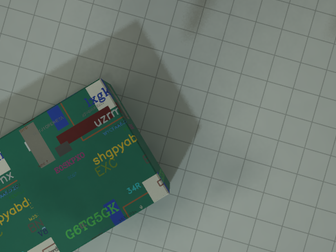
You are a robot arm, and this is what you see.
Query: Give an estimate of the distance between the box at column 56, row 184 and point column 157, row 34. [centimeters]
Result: 11.6cm
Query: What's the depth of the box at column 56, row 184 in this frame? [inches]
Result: 8.6in
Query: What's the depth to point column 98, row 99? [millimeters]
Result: 219mm
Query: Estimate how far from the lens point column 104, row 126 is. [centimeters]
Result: 21.9cm
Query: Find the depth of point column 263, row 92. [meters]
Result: 0.256m
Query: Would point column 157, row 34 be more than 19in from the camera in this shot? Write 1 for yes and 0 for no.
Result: 0
